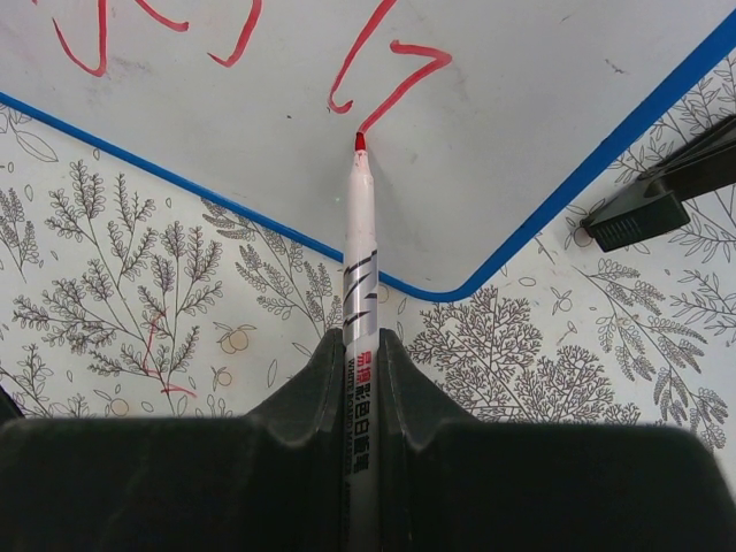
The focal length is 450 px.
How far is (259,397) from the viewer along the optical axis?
0.212 meters

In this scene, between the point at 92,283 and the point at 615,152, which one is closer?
the point at 615,152

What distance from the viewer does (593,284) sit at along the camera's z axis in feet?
0.643

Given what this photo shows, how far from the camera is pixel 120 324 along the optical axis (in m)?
0.209

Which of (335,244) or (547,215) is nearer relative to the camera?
(547,215)

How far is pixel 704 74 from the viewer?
3.69 inches

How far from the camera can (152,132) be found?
169 mm

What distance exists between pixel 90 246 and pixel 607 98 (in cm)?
20.8

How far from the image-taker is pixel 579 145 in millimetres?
115

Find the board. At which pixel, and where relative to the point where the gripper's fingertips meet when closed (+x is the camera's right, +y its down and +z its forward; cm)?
(518,104), offset (3.9, -6.3, -3.7)

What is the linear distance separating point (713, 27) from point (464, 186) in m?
0.067

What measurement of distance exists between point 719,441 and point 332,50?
0.768 ft

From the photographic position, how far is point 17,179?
0.653 feet

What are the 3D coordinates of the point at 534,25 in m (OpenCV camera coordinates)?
(0.036, -0.056, 0.098)

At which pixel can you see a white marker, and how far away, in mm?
[360,259], 124 mm

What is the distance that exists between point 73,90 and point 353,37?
0.117 m

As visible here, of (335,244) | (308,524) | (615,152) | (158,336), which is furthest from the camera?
(158,336)

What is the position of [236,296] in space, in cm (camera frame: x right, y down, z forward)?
(-6.0, 0.7, 20.4)

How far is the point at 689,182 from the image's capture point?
0.545 ft
